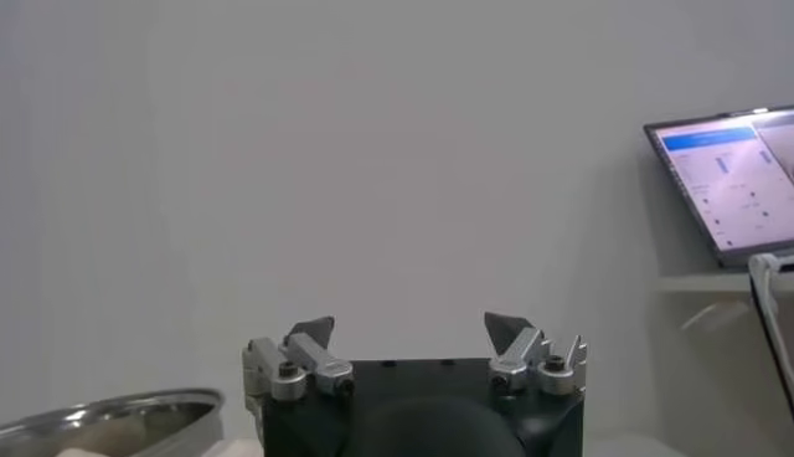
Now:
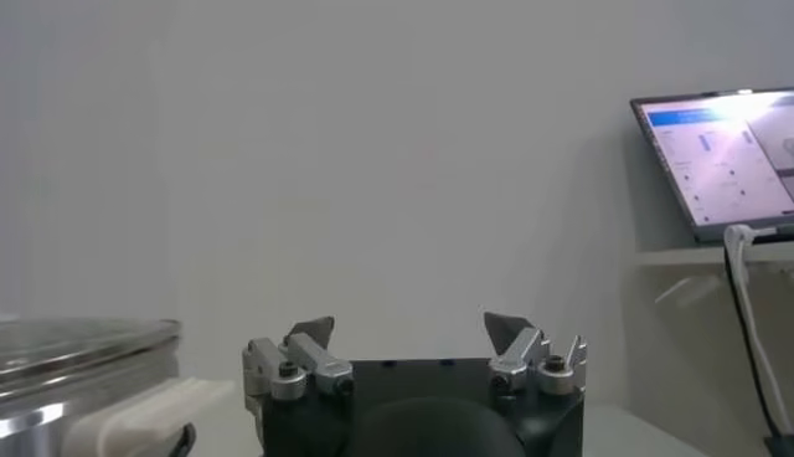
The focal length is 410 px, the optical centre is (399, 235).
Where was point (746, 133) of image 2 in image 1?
[764, 153]
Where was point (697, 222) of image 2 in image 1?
[720, 247]
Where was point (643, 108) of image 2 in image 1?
[657, 133]
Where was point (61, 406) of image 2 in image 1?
out of view
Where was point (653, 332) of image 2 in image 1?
[680, 357]
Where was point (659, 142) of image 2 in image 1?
[675, 166]
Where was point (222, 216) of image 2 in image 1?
[248, 258]
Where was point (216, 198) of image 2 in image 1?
[242, 240]
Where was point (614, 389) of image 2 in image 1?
[644, 417]
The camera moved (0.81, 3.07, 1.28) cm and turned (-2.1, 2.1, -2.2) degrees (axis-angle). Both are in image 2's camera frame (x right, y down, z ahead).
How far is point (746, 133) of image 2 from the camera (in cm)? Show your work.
In image 1: (764, 153)
Lens distortion: small
With the camera's turn undone = (764, 153) rotated by (2.1, -2.1, 2.2) degrees = (743, 154)
Parallax in y = 154 - 133 = 21 px
Pixels from centre = 154 - 235 = -81 px
Depth = (focal length * move down - pixels from centre * move ahead) / parallax = (410 * 3.07 - (-81) * 1.28) / 21 = (1258.7 - (-103.68)) / 21 = 1362.38 / 21 = 64.9 cm
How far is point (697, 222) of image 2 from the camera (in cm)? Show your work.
In image 1: (720, 247)
Lens distortion: small
With the camera's turn undone = (720, 247) rotated by (2.1, -2.1, 2.2) degrees = (696, 244)
Parallax in y = 244 - 222 = 22 px
Pixels from centre = 244 - 235 = 9 px
Depth = (focal length * move down - pixels from centre * move ahead) / parallax = (410 * 3.07 - 9 * 1.28) / 22 = (1258.7 - 11.52) / 22 = 1247.18 / 22 = 56.7 cm
